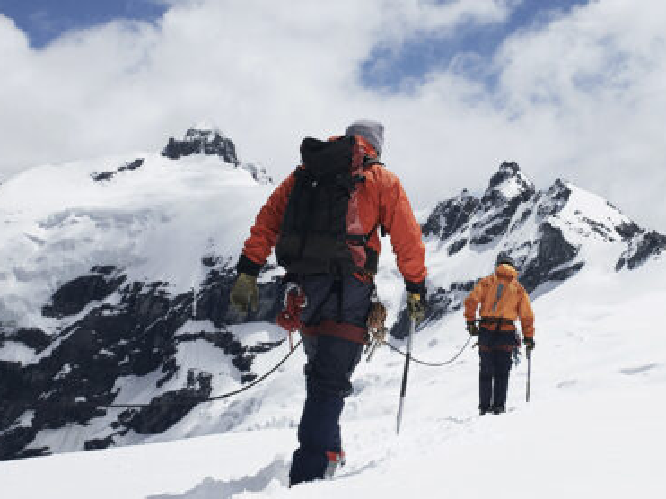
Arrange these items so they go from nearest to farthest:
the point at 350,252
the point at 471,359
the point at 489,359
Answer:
the point at 350,252 < the point at 489,359 < the point at 471,359

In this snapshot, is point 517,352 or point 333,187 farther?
point 517,352

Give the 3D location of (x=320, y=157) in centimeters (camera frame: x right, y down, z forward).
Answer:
(-9, -67, 470)

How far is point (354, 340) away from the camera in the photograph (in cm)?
474

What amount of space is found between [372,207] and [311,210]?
0.48m

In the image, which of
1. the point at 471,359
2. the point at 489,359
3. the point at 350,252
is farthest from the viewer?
the point at 471,359

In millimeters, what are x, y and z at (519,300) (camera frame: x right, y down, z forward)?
(2893, 800, 9715)

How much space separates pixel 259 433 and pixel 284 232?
156 inches

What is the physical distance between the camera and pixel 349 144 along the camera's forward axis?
4.69 m

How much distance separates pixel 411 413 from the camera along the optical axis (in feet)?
118

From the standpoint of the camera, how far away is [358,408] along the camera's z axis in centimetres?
6316

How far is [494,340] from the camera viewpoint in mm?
9554

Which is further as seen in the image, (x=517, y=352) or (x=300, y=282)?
(x=517, y=352)

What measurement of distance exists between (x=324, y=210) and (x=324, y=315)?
76cm

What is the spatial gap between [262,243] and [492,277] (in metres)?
5.82

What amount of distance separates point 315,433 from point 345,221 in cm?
151

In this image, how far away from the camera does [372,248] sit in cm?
487

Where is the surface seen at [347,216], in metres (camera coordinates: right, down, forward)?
(0.11, -0.24, 4.70)

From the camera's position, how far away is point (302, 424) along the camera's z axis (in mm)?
4718

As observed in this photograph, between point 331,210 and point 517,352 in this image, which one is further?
point 517,352

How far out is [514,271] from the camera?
9622 millimetres

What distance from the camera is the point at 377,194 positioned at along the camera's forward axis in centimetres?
491

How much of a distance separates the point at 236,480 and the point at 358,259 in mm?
2242
